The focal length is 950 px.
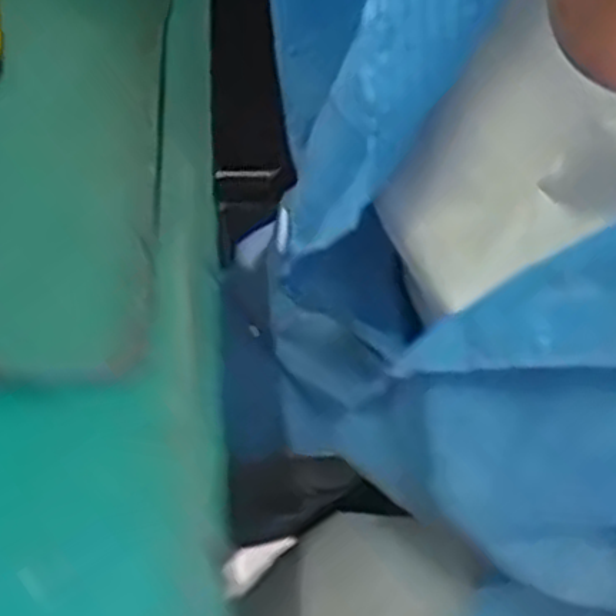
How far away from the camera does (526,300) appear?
11.41 inches

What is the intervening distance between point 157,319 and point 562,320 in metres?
0.122

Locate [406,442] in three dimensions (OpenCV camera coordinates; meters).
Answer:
(0.038, 0.053, 0.378)

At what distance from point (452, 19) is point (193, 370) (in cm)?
12.9

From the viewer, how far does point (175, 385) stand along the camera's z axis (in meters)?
0.288

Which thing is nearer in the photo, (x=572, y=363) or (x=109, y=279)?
(x=572, y=363)

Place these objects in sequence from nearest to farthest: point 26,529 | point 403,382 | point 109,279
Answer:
point 26,529 → point 109,279 → point 403,382

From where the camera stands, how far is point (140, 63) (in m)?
0.387

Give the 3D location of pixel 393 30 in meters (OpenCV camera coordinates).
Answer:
(0.025, -0.083, 0.295)

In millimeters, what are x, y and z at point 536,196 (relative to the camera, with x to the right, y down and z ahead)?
(72, -35, 315)

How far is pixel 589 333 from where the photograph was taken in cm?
26.4

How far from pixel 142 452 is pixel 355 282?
0.182 m

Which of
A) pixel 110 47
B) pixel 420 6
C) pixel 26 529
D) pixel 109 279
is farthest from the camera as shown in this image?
pixel 110 47

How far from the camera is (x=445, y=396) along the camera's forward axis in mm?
335

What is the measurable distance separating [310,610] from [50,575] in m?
0.246

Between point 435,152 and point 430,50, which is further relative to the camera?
point 435,152

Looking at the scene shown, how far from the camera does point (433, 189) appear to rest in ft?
1.120

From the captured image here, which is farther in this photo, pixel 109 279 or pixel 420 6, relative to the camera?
pixel 109 279

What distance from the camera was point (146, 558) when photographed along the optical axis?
248 millimetres

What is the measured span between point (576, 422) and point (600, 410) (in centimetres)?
1.2

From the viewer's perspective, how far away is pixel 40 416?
0.908 ft

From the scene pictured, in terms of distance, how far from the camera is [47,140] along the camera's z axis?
1.203ft

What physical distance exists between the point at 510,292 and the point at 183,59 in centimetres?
17.2
